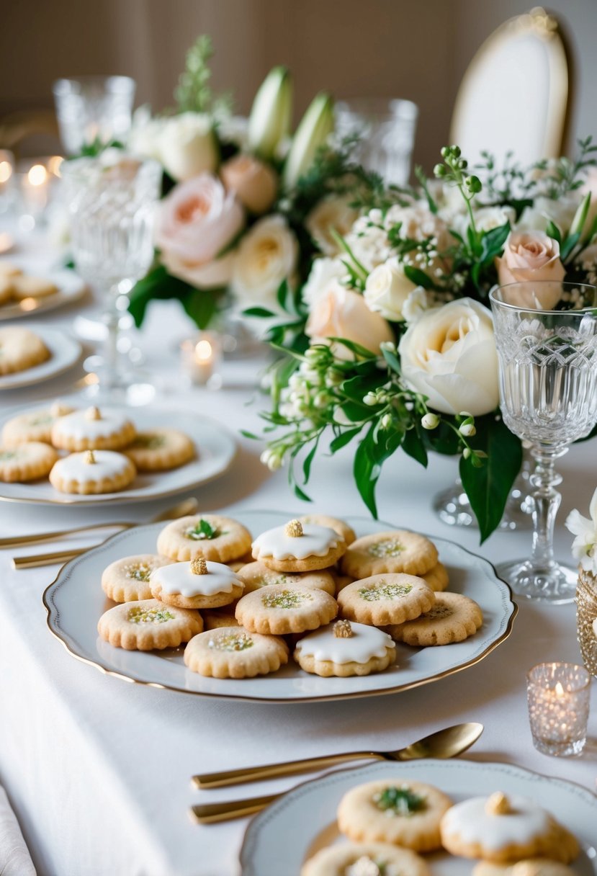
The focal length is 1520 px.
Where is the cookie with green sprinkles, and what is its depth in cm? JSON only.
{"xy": [148, 625], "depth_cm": 85.9}
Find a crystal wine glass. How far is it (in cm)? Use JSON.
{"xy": [113, 241], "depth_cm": 133.3}
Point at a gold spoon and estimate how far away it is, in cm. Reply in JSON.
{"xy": [251, 806], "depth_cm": 75.5}
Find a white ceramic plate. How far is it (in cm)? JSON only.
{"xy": [289, 682], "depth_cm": 82.6}
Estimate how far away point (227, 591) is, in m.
0.87
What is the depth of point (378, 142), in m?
1.74
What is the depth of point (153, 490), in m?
1.08
